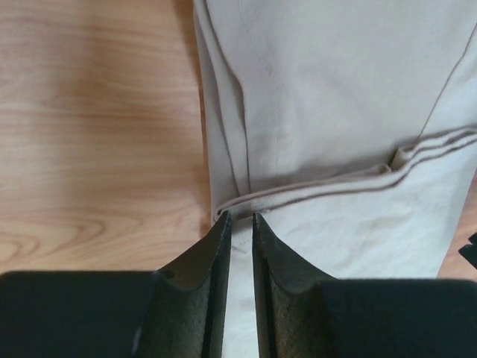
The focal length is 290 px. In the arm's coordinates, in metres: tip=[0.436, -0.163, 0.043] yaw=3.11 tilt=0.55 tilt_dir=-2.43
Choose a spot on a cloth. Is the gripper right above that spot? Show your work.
Cloth: pixel (341, 102)
Going straight down, the gripper lands at: (234, 211)
Error right in the picture ≈ 0.065 m
Error up in the picture ≈ 0.051 m
Picture right, in the arm's axes = (cos(yaw), sin(yaw)) = (cos(3.11), sin(3.11)) = (-1.000, 0.032)
Picture up, in the arm's axes = (-sin(yaw), cos(yaw)) = (-0.032, -1.000)
Move = error right × picture right + error up × picture up = 0.065 × (-1.000, 0.032) + 0.051 × (-0.032, -1.000) = (-0.067, -0.049) m
Target = tip + move = (0.436, -0.163) + (-0.067, -0.049) = (0.369, -0.212) m
Length of the move = √((-0.067)² + (-0.049)²) = 0.083 m
Lined up (within 0.02 m)? 0.083 ≥ 0.02, so no
